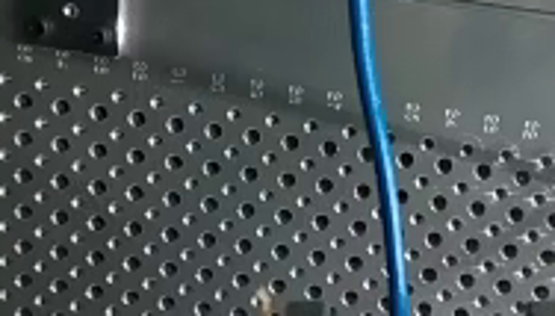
Estimate how far from the lens the spot at (258, 48) is. In millimetres, please. Leave out the unit.

453

Is the spot at (128, 69) less than 750 millimeters out from the lens? Yes or no?

Yes.

Estimate the distance that separates the spot at (128, 69) and the spot at (205, 178). In millimetres, please. Leave out the unit.

66

Could you estimate how far the spot at (329, 249) is from the camera? In millimetres, please. Leave out the unit.

469

